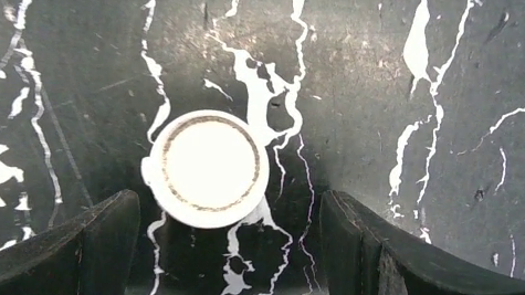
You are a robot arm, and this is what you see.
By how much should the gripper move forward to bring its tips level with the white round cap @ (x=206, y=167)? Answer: Around 1.0 cm to go.
